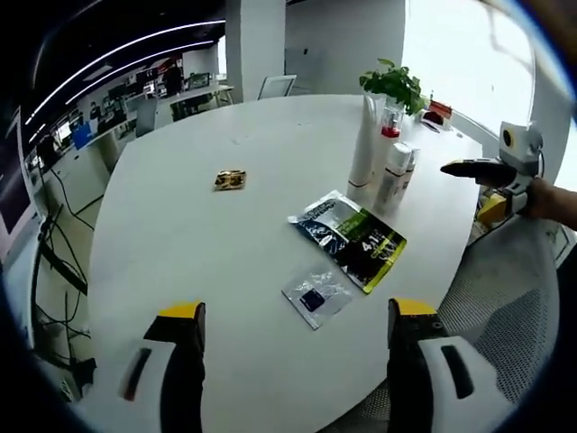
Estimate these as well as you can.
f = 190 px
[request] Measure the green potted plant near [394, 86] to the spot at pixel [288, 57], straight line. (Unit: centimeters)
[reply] Approximately 311.3 cm.
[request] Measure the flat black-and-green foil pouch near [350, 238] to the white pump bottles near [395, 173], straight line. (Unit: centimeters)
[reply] Approximately 12.0 cm.
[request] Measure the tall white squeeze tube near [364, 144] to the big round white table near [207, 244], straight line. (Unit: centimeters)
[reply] Approximately 27.6 cm.
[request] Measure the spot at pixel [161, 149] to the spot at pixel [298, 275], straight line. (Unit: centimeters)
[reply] Approximately 64.2 cm.
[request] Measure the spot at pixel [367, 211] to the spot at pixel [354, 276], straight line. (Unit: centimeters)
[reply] Approximately 12.7 cm.
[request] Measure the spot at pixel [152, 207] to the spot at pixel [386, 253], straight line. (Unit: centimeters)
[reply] Approximately 43.8 cm.
